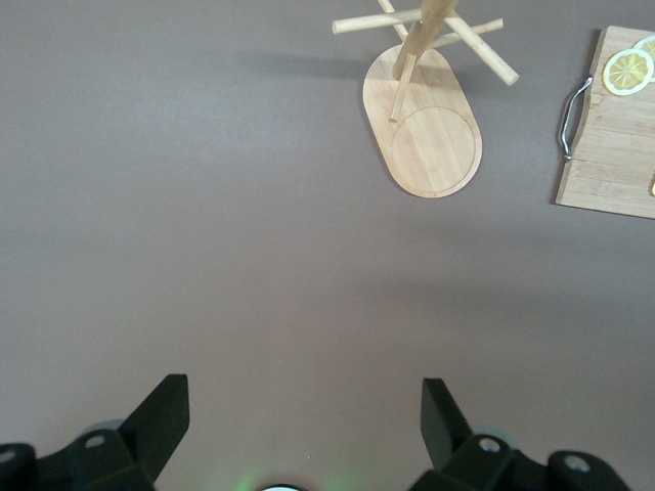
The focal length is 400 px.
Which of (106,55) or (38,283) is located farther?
(38,283)

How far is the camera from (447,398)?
0.432 feet

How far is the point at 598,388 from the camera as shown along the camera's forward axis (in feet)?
2.103

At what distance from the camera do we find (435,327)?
62.9 cm

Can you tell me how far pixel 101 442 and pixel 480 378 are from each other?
639 mm

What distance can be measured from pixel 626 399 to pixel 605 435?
7.2 cm

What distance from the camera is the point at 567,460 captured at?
0.097m

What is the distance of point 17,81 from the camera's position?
1.877 feet

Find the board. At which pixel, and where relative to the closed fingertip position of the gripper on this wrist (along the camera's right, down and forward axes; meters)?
(612,153), offset (0.406, -0.197, 0.388)

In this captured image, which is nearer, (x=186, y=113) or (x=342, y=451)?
(x=186, y=113)

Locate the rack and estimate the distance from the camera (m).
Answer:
(430, 113), 0.554 m

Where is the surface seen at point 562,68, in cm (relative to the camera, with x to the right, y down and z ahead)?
(32.2, -25.3, 54.6)

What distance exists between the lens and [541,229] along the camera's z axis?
23.30 inches

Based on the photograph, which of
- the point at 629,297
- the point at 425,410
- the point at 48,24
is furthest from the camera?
the point at 629,297

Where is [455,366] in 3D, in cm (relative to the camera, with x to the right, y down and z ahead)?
(20.3, 19.0, 64.1)

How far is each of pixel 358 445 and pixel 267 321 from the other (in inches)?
10.61

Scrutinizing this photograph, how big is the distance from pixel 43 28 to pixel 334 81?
1.367 ft

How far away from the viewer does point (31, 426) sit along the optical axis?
2.263 feet

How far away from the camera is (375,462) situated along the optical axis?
2.242ft
